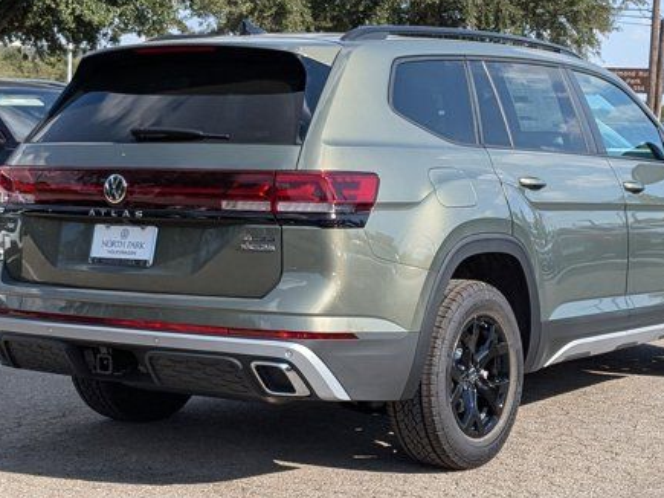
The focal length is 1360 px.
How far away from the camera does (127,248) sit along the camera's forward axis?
5.53 m

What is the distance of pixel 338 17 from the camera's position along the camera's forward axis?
36525 millimetres

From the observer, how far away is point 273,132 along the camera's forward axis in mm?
5330

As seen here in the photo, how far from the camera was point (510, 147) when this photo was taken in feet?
20.4

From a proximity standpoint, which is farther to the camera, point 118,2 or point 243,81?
point 118,2

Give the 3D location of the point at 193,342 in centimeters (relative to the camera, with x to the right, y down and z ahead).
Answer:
(-53, 36, 526)

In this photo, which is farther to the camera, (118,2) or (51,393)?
(118,2)

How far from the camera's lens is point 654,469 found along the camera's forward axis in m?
6.01

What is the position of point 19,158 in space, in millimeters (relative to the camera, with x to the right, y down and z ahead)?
(-1360, -395, 5955)

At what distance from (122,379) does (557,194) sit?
87.5 inches

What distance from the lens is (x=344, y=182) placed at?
17.1 feet

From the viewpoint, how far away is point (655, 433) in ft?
22.2

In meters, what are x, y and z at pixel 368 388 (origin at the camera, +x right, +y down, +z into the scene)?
(0.14, 0.55, 5.31)

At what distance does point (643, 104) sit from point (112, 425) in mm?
3381

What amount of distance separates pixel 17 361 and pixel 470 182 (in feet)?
6.84

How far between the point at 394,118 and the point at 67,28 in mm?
23953

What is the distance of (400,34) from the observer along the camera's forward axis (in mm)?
6085

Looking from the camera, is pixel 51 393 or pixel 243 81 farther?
pixel 51 393

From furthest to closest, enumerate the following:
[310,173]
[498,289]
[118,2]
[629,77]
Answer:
[629,77]
[118,2]
[498,289]
[310,173]

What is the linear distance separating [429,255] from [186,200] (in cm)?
99

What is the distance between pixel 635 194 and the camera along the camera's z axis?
7.08 metres

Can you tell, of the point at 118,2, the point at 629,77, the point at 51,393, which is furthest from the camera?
the point at 629,77

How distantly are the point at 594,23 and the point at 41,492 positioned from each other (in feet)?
110
